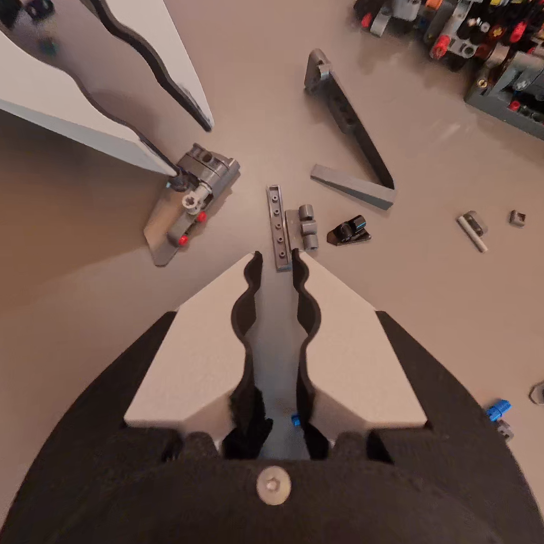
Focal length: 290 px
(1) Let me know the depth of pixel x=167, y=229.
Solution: Approx. 15.5 centimeters.
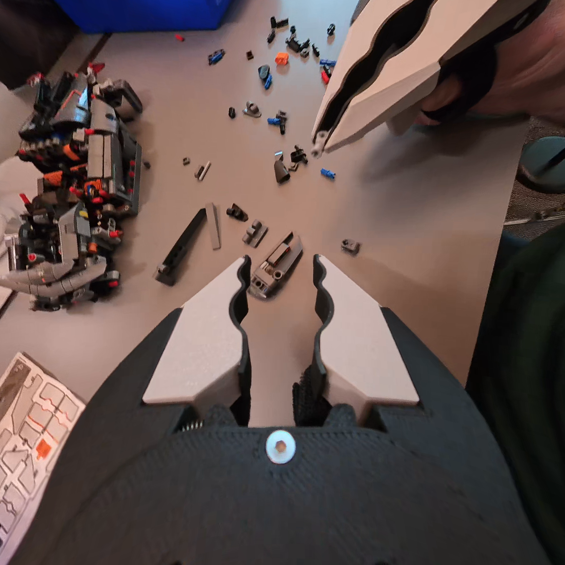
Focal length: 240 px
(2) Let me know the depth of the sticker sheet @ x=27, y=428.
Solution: Approx. 21.9 centimeters.
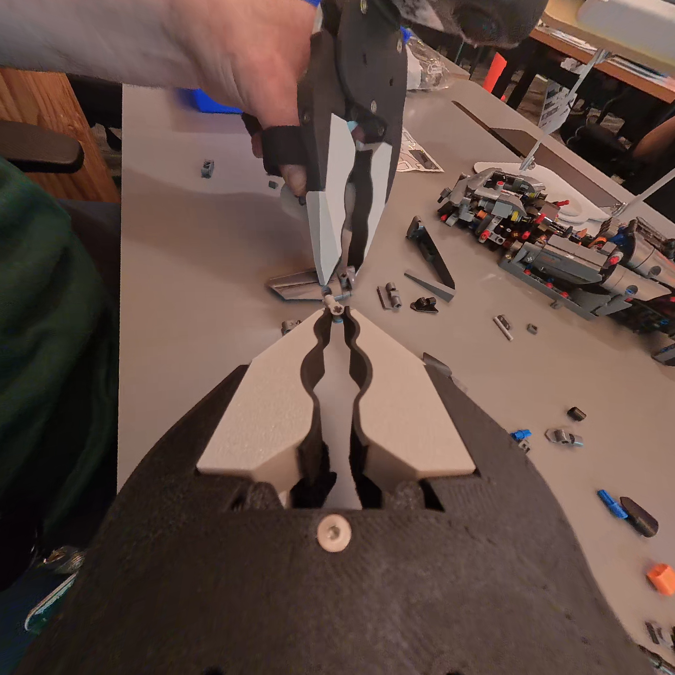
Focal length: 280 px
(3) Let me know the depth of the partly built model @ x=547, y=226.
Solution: Approx. 28.4 centimeters.
